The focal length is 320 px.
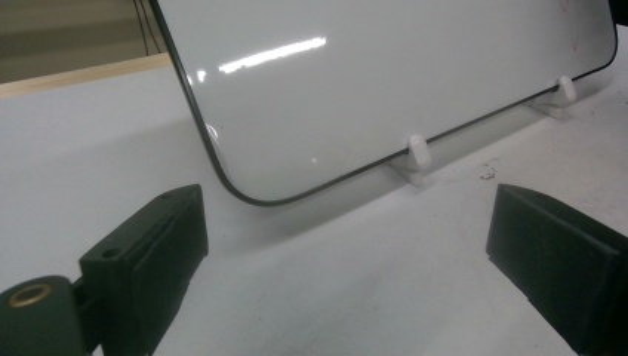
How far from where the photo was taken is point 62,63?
1.102m

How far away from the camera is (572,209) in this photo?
0.074 metres

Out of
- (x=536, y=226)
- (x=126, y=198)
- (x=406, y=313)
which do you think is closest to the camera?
(x=536, y=226)

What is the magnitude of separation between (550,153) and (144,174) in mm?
308

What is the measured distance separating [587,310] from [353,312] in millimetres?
107

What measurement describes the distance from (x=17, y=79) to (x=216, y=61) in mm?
1330

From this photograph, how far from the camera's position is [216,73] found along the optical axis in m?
0.163

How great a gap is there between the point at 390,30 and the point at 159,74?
0.250 meters

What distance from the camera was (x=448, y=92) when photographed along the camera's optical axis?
0.727 ft

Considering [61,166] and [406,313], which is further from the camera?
[61,166]

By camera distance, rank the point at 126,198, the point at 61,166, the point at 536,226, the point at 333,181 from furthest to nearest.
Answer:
the point at 61,166, the point at 126,198, the point at 333,181, the point at 536,226

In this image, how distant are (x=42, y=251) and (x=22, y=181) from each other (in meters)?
0.075

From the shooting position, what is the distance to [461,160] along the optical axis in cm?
24.1

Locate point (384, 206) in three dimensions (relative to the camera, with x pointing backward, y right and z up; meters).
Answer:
(-0.207, 0.046, -0.019)

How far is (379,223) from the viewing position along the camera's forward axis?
0.198 metres

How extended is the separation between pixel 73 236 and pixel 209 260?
0.290ft

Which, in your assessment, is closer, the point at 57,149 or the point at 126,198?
the point at 126,198

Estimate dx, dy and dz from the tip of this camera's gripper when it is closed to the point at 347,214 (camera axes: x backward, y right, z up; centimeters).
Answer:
(-9.0, 1.1, -1.7)

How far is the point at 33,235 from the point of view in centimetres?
19.2

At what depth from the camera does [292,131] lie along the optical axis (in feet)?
0.581

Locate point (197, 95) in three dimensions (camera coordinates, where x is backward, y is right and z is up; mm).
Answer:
(-159, -57, 41)

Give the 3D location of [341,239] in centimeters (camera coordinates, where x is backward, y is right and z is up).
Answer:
(-18.9, 1.7, -3.7)

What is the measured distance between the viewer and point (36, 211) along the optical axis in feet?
0.674

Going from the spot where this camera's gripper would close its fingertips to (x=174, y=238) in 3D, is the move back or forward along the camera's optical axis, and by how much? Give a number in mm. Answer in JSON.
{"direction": "back", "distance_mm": 38}

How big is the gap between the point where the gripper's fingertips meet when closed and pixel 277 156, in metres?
0.071

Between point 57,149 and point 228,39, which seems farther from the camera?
point 57,149

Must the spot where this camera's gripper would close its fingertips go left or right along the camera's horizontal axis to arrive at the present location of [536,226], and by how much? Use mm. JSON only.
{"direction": "right", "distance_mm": 43}
